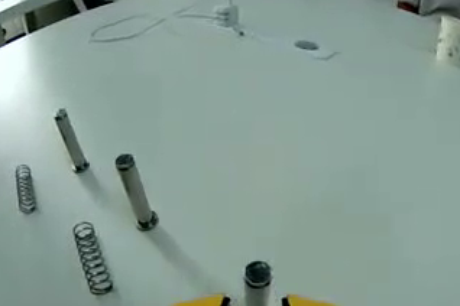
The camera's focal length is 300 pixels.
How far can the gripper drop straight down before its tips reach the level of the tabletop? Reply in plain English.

To bring its tips level with the tabletop, the hand must descend 0.039 m.

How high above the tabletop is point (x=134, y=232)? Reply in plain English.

Measured up from the tabletop, point (x=134, y=232) is at 0.000 m.

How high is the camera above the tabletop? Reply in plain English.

The camera is 0.168 m above the tabletop.

